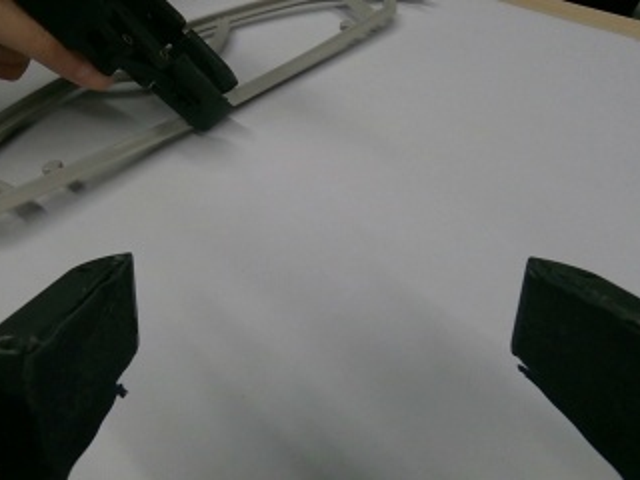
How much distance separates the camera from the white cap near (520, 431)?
This image doesn't seem to have a white cap in it.

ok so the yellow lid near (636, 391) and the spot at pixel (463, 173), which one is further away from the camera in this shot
There isn't a yellow lid in this view.

depth from camera for the spot at pixel (417, 137)
about 10.3 in

Is the spot at pixel (373, 245) at less than 20 in from the camera?
yes

